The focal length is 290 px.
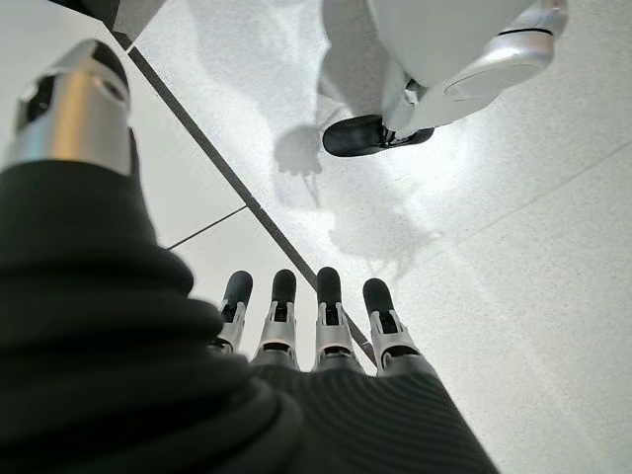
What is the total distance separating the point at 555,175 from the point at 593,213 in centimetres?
9.7

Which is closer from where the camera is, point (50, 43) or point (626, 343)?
point (50, 43)

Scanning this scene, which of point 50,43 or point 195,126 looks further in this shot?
point 195,126

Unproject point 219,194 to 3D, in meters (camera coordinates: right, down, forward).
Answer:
(-0.112, -0.073, 0.462)

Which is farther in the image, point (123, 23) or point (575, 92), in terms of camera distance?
point (123, 23)

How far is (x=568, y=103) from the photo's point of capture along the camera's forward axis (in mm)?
464

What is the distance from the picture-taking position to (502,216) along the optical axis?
0.531 meters

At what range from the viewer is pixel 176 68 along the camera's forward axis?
56.3 cm

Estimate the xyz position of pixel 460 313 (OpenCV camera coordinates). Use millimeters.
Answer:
(343, 148, 597)

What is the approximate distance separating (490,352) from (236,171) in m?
0.640

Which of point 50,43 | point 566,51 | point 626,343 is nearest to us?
point 50,43

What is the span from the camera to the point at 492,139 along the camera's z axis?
1.643 ft

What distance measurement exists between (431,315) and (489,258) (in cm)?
15.7

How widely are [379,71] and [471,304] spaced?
473mm

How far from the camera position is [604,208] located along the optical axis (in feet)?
1.615

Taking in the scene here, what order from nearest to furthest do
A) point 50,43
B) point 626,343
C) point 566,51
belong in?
point 50,43, point 566,51, point 626,343

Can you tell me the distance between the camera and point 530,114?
479 mm

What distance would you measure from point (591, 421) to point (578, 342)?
0.195 metres

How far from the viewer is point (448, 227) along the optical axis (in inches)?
21.82

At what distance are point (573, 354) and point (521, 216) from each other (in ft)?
1.000

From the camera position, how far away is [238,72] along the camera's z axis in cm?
54.6

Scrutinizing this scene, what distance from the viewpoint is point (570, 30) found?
436mm

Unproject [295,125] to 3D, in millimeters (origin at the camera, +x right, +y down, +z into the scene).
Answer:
(9, -215, 554)
